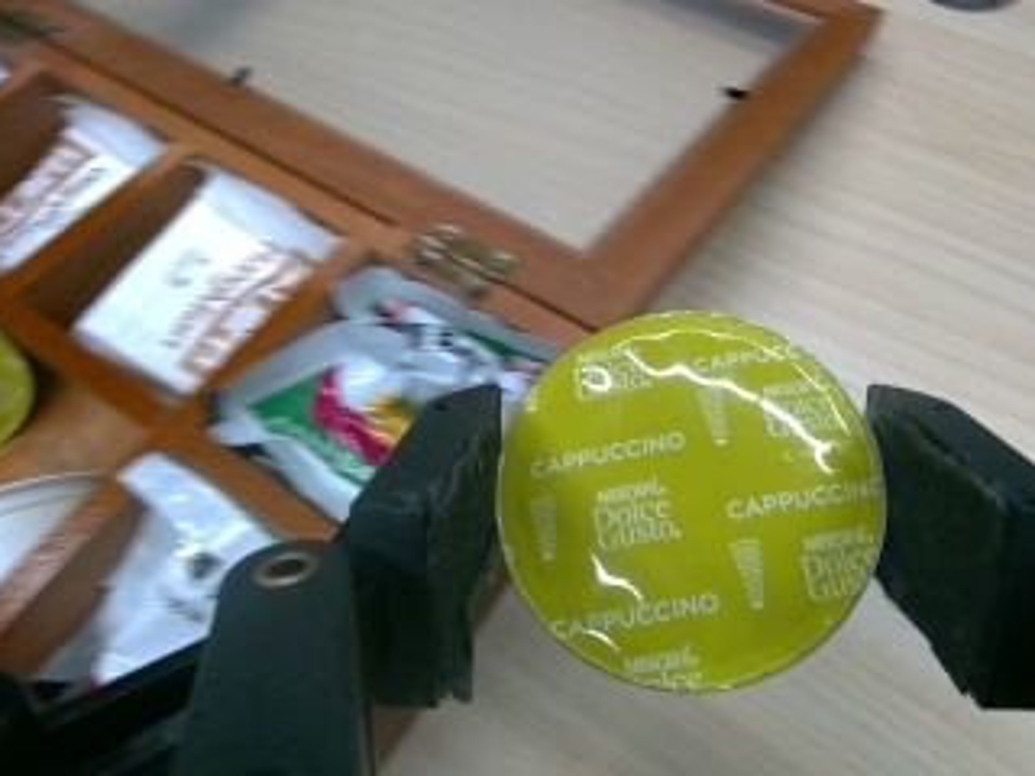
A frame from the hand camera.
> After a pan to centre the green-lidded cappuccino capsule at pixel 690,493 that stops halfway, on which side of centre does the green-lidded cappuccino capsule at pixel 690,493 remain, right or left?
right
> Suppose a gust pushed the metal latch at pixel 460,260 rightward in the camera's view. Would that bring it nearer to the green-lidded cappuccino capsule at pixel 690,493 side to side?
yes
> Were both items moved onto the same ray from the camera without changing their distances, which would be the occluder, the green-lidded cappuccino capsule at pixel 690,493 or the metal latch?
the green-lidded cappuccino capsule
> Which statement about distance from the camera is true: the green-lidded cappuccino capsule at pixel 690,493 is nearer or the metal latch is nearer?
the green-lidded cappuccino capsule is nearer
